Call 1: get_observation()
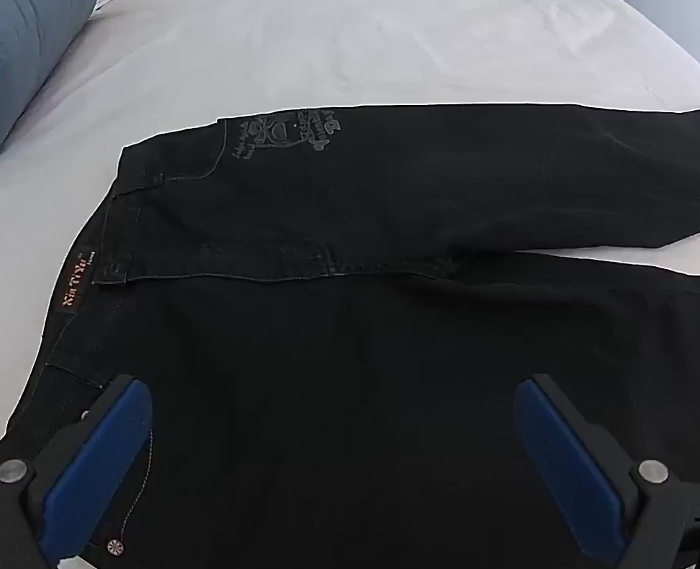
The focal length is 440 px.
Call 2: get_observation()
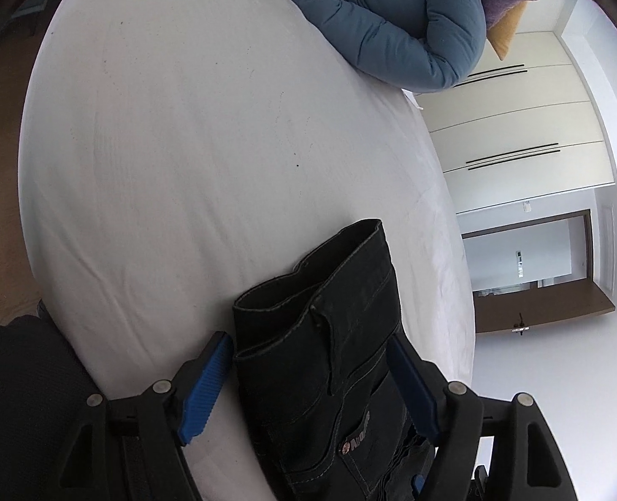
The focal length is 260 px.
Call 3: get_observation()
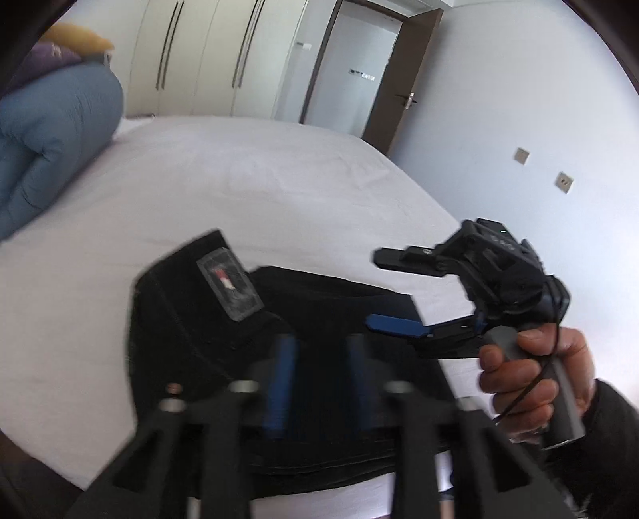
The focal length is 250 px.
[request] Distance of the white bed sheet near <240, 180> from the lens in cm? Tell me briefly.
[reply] Estimated at 53.2 cm.
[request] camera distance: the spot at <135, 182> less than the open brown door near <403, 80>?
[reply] Yes.
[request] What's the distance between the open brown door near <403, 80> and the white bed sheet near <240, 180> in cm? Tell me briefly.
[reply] 235.8 cm
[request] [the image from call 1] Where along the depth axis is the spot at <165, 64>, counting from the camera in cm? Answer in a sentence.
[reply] The spot at <165, 64> sits about 60.6 cm away.
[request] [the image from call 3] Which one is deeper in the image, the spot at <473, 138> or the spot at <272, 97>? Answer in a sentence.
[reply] I'd go with the spot at <272, 97>.
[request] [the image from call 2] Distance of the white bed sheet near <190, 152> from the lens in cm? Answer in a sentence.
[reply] Its depth is about 11.7 cm.
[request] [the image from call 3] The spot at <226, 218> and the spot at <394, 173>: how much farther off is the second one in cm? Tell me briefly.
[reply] by 46.6 cm
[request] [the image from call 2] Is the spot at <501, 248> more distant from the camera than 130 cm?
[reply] Yes.
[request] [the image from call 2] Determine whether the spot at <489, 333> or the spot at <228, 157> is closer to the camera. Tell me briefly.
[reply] the spot at <228, 157>
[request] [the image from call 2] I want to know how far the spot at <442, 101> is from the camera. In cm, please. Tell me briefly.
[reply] Roughly 187.5 cm from the viewpoint.
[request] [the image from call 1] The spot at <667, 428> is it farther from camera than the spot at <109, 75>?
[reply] No.
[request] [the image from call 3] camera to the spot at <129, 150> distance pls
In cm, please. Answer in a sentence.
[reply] I'd estimate 59.6 cm.
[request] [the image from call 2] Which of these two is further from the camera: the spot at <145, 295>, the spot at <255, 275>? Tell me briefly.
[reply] The spot at <255, 275>, I'd say.
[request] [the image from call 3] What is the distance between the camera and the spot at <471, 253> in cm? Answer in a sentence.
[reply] It's 14.7 cm away.
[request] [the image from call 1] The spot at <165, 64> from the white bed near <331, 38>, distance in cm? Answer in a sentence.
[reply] That's roughly 27.2 cm.
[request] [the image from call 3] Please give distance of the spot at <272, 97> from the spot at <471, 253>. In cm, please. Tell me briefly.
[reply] Around 242.0 cm.
